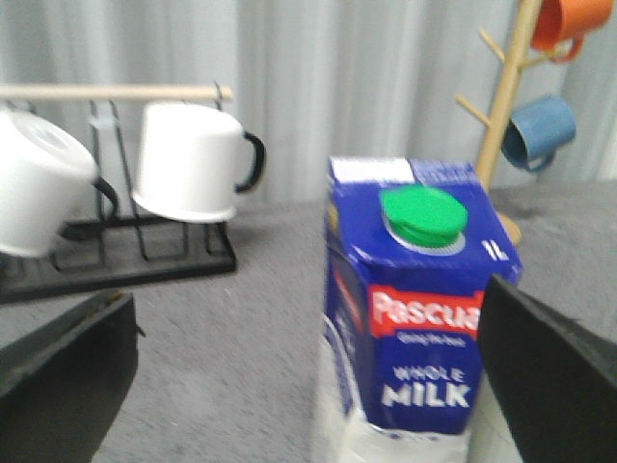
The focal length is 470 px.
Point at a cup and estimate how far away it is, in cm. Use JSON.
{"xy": [191, 142], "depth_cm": 40.8}
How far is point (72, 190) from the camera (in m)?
0.397
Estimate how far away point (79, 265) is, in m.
0.492
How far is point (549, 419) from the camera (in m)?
0.076
